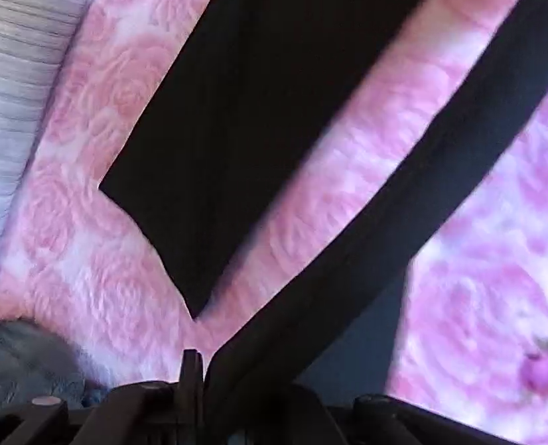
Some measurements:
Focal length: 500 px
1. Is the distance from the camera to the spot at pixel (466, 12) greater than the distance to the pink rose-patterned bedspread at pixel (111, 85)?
No.
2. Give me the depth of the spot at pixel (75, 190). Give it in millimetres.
539 mm.
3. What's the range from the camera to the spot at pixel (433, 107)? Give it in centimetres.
32.5 cm.
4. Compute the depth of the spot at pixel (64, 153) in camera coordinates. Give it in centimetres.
55.8 cm.
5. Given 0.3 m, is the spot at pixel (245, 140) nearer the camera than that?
No.
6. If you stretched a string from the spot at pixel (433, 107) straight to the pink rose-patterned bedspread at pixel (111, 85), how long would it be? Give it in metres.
0.354 m.
